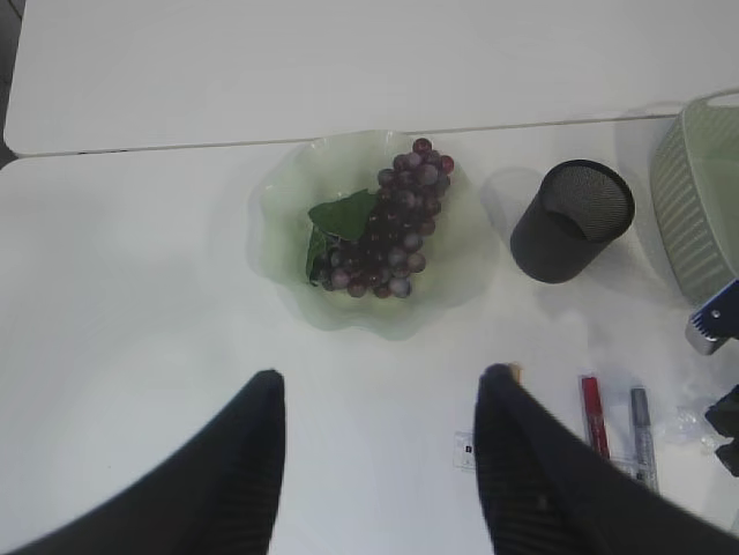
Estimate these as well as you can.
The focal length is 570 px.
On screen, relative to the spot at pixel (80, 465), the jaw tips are higher.
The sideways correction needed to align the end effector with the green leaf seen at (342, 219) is 0.031m to the left.
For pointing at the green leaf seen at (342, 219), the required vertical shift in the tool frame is down.
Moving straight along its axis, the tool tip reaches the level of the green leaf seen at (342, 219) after 0.410m.
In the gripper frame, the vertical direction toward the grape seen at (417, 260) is down.
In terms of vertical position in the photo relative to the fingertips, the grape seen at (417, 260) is further up.
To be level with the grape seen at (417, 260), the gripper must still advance 0.379m.
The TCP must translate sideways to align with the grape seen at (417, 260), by 0.038m to the right.
